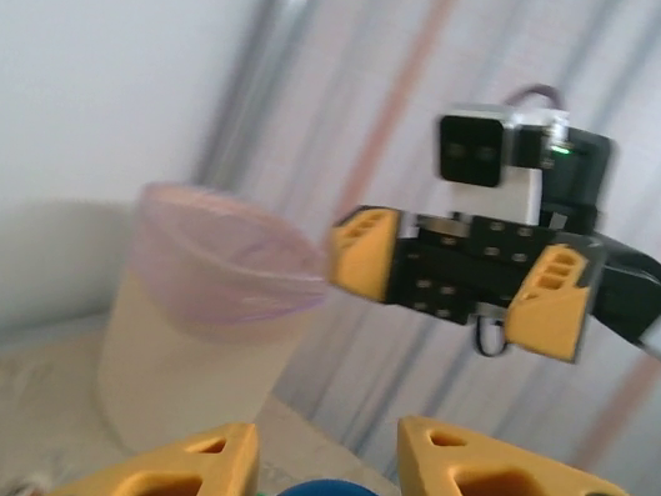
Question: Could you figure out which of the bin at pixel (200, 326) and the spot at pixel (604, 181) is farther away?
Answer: bin at pixel (200, 326)

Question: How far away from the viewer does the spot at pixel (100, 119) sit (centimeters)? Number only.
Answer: 73.8

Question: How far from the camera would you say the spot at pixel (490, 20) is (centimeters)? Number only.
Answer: 75.8

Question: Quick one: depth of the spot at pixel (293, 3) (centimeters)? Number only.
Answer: 87.1

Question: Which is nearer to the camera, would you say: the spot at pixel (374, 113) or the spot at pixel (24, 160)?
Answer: spot at pixel (24, 160)

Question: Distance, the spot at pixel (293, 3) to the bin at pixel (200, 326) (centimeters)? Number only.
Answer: 62.5

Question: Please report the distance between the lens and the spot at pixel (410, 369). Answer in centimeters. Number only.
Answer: 83.8

